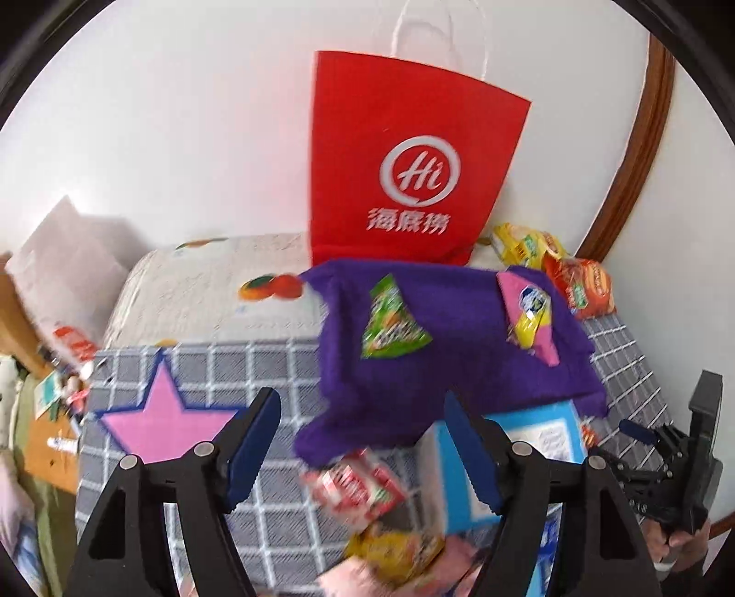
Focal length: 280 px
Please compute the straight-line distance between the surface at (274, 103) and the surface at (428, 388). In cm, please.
About 38 cm

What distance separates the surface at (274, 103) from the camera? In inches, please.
About 10 in

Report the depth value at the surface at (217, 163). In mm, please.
About 308 mm

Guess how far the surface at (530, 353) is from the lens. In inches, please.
About 13 in

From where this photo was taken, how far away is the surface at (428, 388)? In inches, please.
About 11 in

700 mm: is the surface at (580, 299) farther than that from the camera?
No

